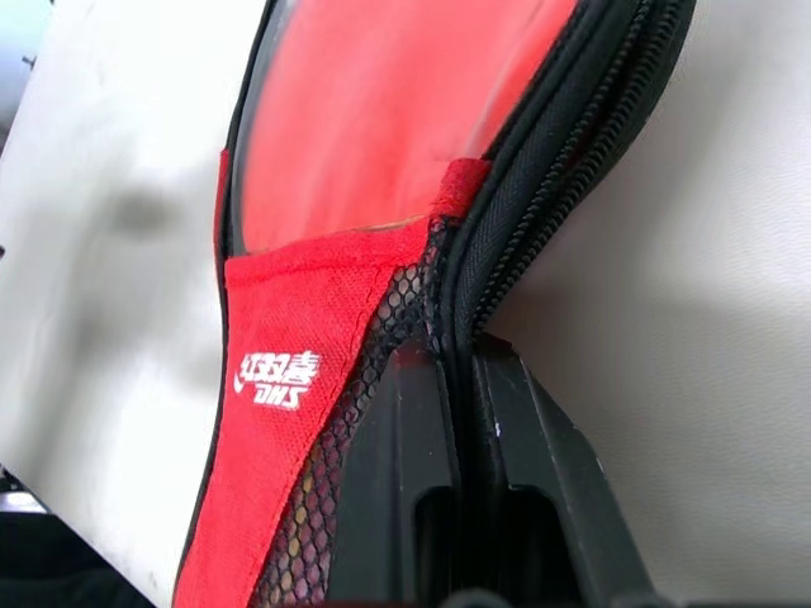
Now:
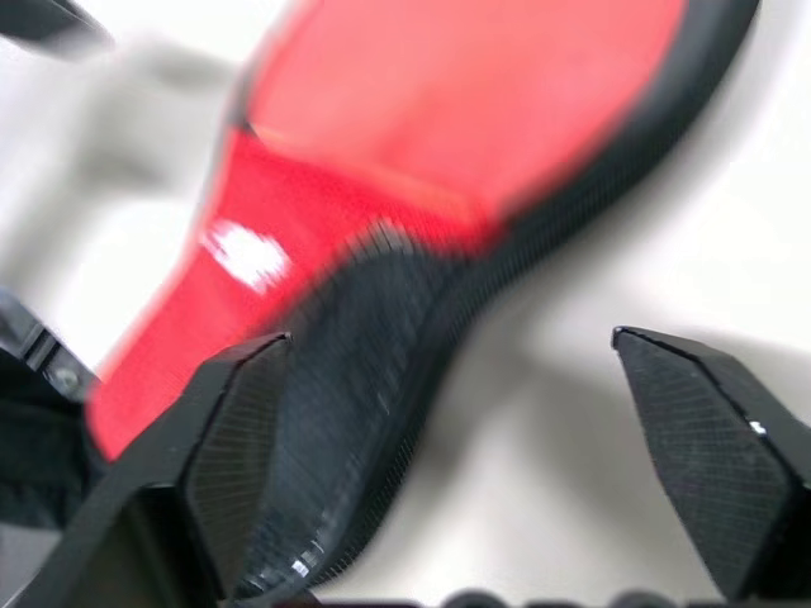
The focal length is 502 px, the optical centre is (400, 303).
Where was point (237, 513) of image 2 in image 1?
on the gripper
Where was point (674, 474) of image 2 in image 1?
on the gripper
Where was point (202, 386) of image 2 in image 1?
on the gripper
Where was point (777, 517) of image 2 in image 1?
on the gripper
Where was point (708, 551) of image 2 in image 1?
on the gripper
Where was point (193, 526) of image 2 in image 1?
on the gripper
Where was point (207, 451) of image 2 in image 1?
on the gripper
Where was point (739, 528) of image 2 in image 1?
on the gripper
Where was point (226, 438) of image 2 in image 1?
on the gripper
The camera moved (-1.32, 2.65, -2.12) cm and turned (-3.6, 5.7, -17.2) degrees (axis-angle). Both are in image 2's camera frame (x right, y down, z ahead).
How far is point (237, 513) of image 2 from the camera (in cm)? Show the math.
Match in image 1: it moves with the camera, so can't triangulate
Depth by eye ≈ 7.1 cm
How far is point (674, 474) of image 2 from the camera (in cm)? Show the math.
Match in image 1: it moves with the camera, so can't triangulate
Depth by eye ≈ 8.1 cm
